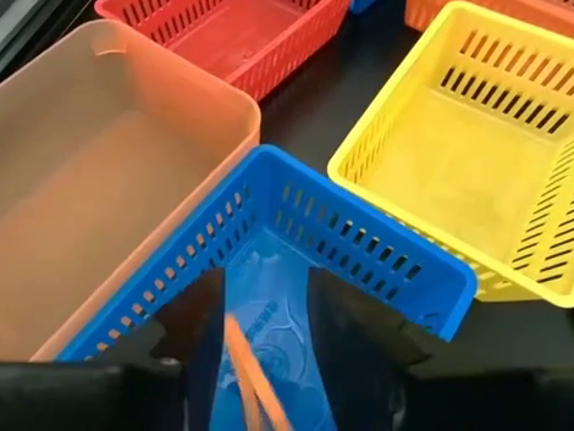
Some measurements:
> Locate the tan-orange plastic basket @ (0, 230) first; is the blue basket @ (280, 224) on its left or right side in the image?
Right
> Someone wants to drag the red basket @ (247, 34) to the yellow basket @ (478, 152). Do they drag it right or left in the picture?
Right
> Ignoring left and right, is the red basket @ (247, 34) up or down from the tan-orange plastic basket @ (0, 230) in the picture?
Up
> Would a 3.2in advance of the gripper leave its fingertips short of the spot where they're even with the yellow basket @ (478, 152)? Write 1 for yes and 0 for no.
1
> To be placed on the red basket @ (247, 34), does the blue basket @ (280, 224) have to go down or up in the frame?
Up
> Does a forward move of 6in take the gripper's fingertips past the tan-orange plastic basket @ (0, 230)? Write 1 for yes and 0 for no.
1
